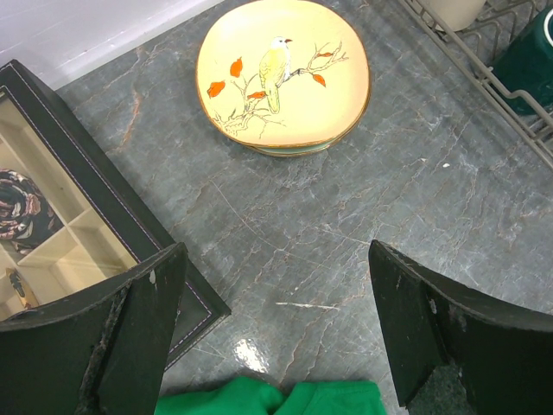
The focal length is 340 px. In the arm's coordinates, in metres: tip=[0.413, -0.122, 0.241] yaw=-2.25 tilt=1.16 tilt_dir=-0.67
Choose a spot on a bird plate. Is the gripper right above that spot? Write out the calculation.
Bird plate: at (282, 73)
Where the gripper would land: (287, 284)
Offset right in the picture ≈ -0.002 m
Offset up in the picture ≈ 0.246 m
Picture right, in the arm's axes = (cos(yaw), sin(yaw)) = (cos(-2.25), sin(-2.25)) = (-0.628, -0.778)
Picture up, in the arm's axes = (-sin(yaw), cos(yaw)) = (0.778, -0.628)
Move = offset right × picture right + offset up × picture up = -0.002 × (-0.628, -0.778) + 0.246 × (0.778, -0.628) = (0.193, -0.153) m
Target = tip + move = (0.413, -0.122) + (0.193, -0.153) = (0.606, -0.275) m
Distance to move = √(0.193² + (-0.153)²) = 0.246 m
Lined up (within 0.02 m)? 0.246 ≥ 0.02, so no
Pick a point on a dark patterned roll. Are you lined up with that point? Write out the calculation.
Dark patterned roll: at (29, 220)
Where the gripper would land: (287, 284)
Offset right in the picture ≈ -0.242 m
Offset up in the picture ≈ 0.056 m
Picture right, in the arm's axes = (cos(yaw), sin(yaw)) = (cos(-2.25), sin(-2.25)) = (-0.628, -0.778)
Picture up, in the arm's axes = (-sin(yaw), cos(yaw)) = (0.778, -0.628)
Move = offset right × picture right + offset up × picture up = -0.242 × (-0.628, -0.778) + 0.056 × (0.778, -0.628) = (0.196, 0.153) m
Target = tip + move = (0.413, -0.122) + (0.196, 0.153) = (0.609, 0.031) m
Distance to move = √(0.196² + 0.153²) = 0.249 m
Lined up (within 0.02 m)? 0.249 ≥ 0.02, so no
